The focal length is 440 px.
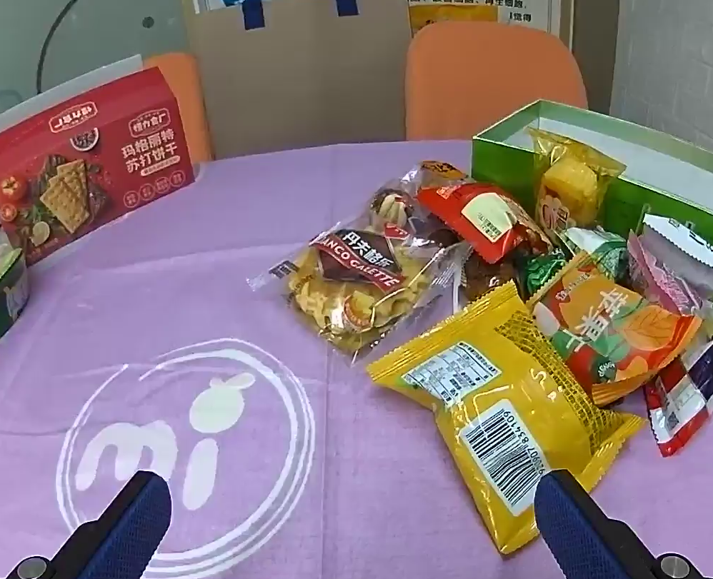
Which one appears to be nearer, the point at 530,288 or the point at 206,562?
the point at 206,562

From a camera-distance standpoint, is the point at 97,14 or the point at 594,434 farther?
the point at 97,14

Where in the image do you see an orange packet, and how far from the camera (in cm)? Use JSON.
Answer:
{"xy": [613, 332], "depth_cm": 17.8}

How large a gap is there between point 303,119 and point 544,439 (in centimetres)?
77.7

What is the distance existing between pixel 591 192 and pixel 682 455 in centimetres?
16.1

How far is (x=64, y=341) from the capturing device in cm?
26.8

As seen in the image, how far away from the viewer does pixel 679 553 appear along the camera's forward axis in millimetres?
126

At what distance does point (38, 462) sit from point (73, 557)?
182 mm

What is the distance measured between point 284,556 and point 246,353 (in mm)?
123

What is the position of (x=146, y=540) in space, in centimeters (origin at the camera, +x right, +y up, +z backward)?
(-5.0, -5.7, -8.3)

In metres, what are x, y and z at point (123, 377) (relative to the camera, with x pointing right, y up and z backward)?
(-0.141, -0.050, -0.236)

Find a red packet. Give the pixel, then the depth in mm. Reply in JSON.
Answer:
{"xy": [484, 218], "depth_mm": 256}

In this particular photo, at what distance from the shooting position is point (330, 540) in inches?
6.13

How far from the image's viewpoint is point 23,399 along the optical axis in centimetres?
22.6

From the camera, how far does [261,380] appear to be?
0.748 ft

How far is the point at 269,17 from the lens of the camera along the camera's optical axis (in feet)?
2.270

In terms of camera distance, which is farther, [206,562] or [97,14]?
[97,14]

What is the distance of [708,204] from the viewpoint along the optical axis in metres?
0.347

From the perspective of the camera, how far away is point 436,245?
25.9 cm
